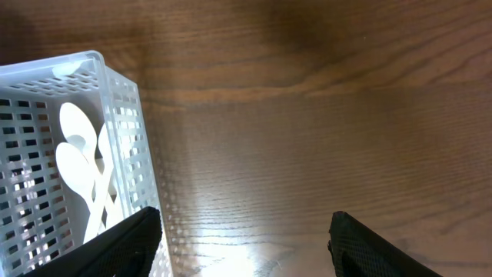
Q1. For a student exercise: find the displacement, in the gripper frame, from the fingertips to the white basket at (72, 78). Round it. Don't use digits.
A1. left: sixteen centimetres, up: three centimetres and forward: sixteen centimetres

